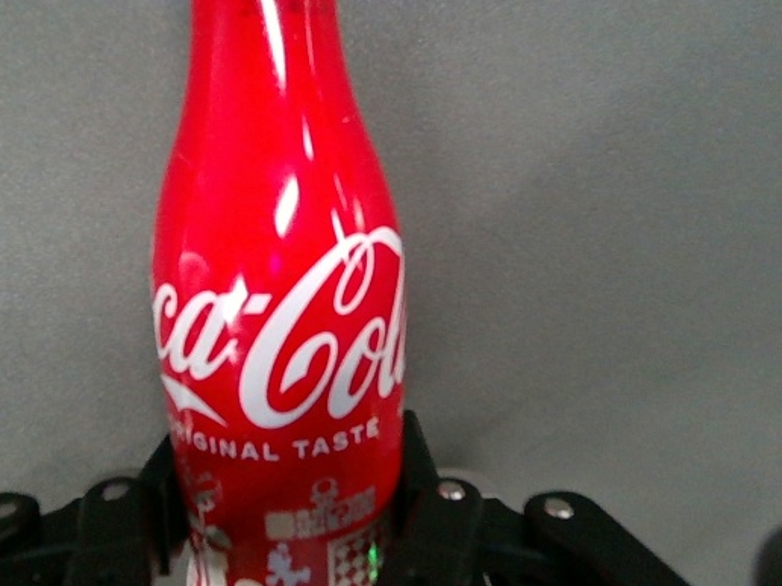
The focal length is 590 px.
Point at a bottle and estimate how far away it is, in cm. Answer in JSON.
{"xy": [279, 267], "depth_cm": 9.5}
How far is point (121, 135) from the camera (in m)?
0.140
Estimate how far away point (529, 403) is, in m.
0.161
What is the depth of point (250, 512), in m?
0.106
